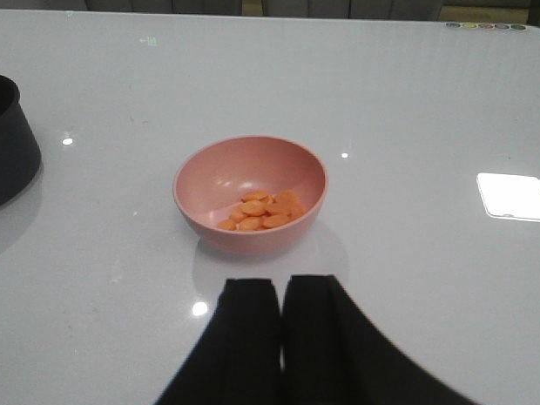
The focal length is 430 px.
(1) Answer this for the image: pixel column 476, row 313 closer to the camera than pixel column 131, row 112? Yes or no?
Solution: yes
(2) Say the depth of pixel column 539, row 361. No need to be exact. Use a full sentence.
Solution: In camera coordinates, pixel column 539, row 361 has a depth of 31 cm.
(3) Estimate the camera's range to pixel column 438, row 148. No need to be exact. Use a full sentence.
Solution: Along the camera's viewing axis, pixel column 438, row 148 is 50 cm out.
